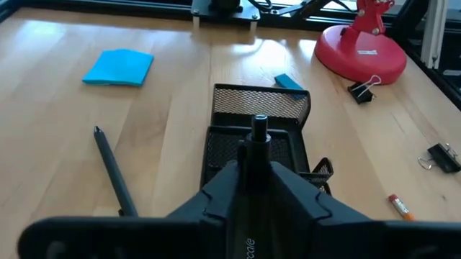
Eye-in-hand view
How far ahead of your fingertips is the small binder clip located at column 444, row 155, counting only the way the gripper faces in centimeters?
14.5 centimeters or so.
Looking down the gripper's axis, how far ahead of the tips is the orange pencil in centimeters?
9.0 centimeters forward.
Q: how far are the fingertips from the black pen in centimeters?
About 14.1 centimeters straight-line.
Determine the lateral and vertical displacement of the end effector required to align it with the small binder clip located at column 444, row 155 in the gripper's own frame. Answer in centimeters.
The in-plane displacement from the gripper axis to the small binder clip located at column 444, row 155 amounts to 23.3 centimeters right and 6.1 centimeters down.
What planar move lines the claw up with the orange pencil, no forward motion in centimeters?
The move is 15.4 centimeters right and 9.2 centimeters down.
